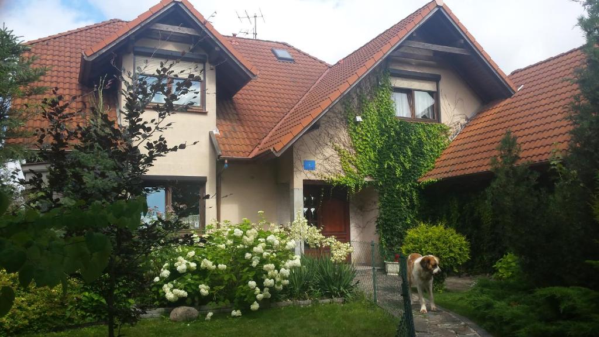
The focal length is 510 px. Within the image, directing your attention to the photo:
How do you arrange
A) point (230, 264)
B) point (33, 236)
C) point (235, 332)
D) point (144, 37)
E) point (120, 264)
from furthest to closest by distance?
point (144, 37) > point (230, 264) > point (235, 332) > point (120, 264) > point (33, 236)

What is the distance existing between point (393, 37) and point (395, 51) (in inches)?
28.6

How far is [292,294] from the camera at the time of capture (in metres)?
9.56

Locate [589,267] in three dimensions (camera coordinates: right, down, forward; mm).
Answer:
(3803, 1298, 6688)

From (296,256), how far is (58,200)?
524cm

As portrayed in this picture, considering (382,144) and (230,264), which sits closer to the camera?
(230,264)

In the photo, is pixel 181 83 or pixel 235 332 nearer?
pixel 181 83

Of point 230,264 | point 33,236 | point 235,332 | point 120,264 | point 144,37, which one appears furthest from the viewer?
point 144,37

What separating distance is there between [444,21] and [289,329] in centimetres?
1050

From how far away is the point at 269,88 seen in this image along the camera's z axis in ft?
53.1

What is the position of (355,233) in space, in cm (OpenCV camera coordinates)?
(163, 189, 1492)

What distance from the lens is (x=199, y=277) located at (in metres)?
8.94

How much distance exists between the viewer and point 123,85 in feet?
41.1

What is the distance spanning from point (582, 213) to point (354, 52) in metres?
11.1

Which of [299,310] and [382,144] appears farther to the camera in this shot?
[382,144]

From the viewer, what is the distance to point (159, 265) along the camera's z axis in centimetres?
923

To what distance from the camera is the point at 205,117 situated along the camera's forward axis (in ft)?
42.3

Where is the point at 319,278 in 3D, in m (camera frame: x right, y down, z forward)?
(0.39, 2.10, 9.80)

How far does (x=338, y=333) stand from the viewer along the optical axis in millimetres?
7355

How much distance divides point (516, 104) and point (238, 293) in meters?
10.1

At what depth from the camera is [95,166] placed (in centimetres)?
462

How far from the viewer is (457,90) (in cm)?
1563

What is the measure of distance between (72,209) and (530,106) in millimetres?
13576
